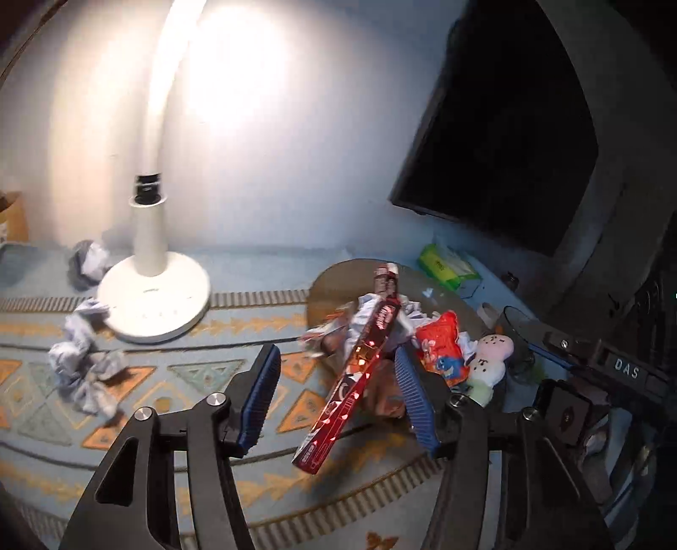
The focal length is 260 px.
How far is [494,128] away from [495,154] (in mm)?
49

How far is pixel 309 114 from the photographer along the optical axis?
1.042 feet

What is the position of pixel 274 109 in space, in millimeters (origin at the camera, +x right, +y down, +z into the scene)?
(-84, -239, 294)

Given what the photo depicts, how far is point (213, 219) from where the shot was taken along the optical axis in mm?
362

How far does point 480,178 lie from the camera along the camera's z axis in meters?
0.371

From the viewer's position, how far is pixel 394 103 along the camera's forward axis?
0.345 metres

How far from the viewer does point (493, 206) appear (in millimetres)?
431

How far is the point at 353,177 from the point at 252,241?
200 millimetres

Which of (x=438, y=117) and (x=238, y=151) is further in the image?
(x=238, y=151)

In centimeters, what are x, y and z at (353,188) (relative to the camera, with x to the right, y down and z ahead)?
(3.0, -16.4, 42.8)

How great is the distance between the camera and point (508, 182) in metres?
0.402

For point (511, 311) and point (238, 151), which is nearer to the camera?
point (238, 151)

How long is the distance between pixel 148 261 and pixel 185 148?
0.521 feet

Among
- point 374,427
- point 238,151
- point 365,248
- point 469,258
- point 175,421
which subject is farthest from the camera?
point 469,258

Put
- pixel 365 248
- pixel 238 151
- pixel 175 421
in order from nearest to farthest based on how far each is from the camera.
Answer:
1. pixel 175 421
2. pixel 238 151
3. pixel 365 248

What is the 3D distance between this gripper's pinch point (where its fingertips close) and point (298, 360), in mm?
172

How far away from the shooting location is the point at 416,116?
0.374m

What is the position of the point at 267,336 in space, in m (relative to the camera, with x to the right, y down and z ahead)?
(-0.081, 0.065, 0.300)

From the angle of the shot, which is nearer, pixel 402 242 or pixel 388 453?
pixel 388 453

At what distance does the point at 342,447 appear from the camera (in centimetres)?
21.7

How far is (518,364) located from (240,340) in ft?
1.496

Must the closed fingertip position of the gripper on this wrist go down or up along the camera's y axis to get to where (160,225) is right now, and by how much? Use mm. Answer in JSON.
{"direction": "up", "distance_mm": 104}

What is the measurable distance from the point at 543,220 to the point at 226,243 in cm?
80.1

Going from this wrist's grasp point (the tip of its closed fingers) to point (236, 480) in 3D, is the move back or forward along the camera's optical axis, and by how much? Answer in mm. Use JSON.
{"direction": "forward", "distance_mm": 29}

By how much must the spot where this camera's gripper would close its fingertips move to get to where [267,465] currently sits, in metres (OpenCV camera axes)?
(-0.060, 0.125, 0.051)

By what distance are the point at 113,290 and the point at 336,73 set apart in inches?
16.48

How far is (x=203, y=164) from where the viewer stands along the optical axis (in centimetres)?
30.3
